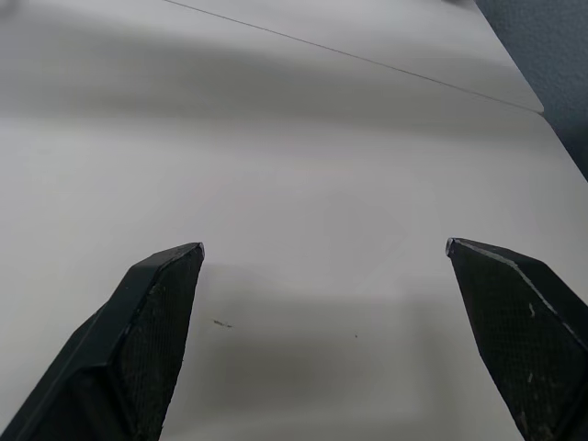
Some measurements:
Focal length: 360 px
pixel 583,316-pixel 192,263 closer to camera = pixel 583,316
depth of pixel 119,289 (metres) = 0.069
range to pixel 177,352 (metres) = 0.082
estimated depth of pixel 563,409 (metres) = 0.060
pixel 146,321 range from camera (metres) = 0.067
camera range to pixel 174,346 (metres) = 0.080
range pixel 192,263 to pixel 174,346 (metres) = 0.022
